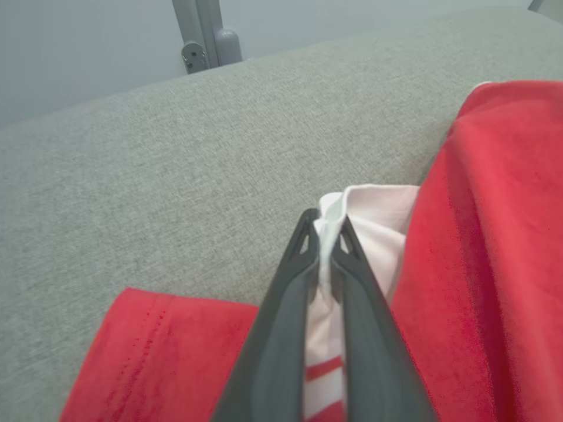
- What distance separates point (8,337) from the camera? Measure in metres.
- 0.12 m
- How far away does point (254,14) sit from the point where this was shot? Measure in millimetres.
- 459 mm
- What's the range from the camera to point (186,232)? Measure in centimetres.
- 13 cm
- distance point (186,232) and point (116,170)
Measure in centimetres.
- 6 cm
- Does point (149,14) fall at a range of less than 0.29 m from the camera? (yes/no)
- no
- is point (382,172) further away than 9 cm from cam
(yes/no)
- yes
